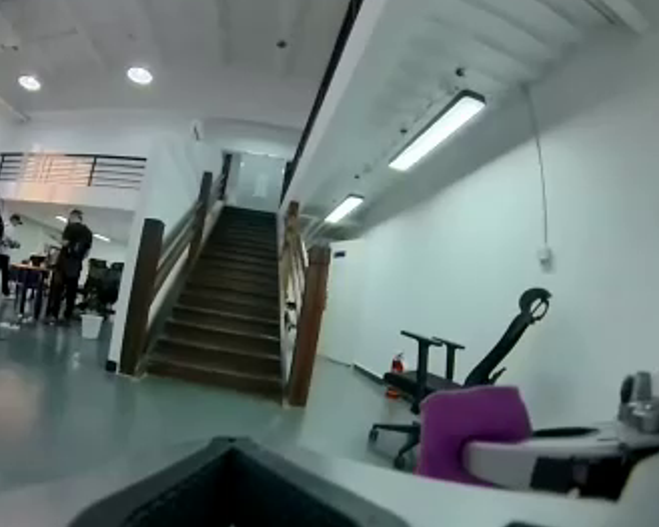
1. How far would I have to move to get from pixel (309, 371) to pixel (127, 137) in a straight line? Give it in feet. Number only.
21.9
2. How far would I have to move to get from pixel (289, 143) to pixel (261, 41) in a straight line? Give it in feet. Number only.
9.1
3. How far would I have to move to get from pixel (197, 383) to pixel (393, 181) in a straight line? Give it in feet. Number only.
10.8
